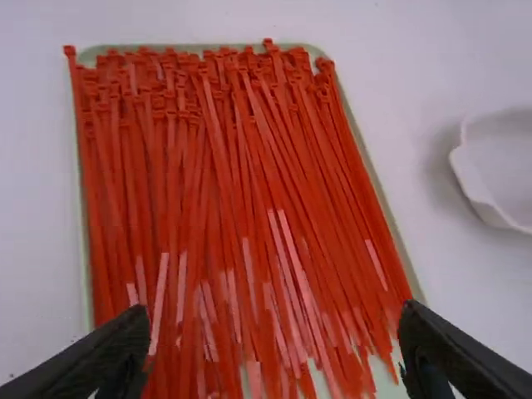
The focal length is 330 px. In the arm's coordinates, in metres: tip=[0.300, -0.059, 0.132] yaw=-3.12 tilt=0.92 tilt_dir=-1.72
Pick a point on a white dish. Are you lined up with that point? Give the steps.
White dish: at (499, 174)
Going straight down, the gripper lands at: (229, 342)
Gap right in the image ≈ 0.300 m
Gap up in the image ≈ 0.176 m
Image right, in the arm's axes = (cos(yaw), sin(yaw)) = (cos(-3.12), sin(-3.12)) = (-1.000, -0.022)
Image up, in the arm's axes = (-sin(yaw), cos(yaw)) = (0.022, -1.000)
Move = gap right * image right + gap up * image up = 0.300 * (-1.000, -0.022) + 0.176 * (0.022, -1.000) = (-0.296, -0.183) m
Target = tip + move = (0.300, -0.059) + (-0.296, -0.183) = (0.004, -0.242) m
Length of the move = sqrt((-0.296)^2 + (-0.183)^2) = 0.348 m
Lined up (within 0.02 m)? 0.348 >= 0.02, so no
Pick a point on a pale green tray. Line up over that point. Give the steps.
Pale green tray: at (378, 225)
Going straight down, the gripper lands at: (229, 342)
Gap right in the image ≈ 0.132 m
Gap up in the image ≈ 0.099 m
Image right, in the arm's axes = (cos(yaw), sin(yaw)) = (cos(-3.12), sin(-3.12)) = (-1.000, -0.022)
Image up, in the arm's axes = (-sin(yaw), cos(yaw)) = (0.022, -1.000)
Move = gap right * image right + gap up * image up = 0.132 * (-1.000, -0.022) + 0.099 * (0.022, -1.000) = (-0.130, -0.102) m
Target = tip + move = (0.300, -0.059) + (-0.130, -0.102) = (0.170, -0.161) m
Length of the move = sqrt((-0.130)^2 + (-0.102)^2) = 0.165 m
Already lined up (within 0.02 m)? 0.165 >= 0.02, so no
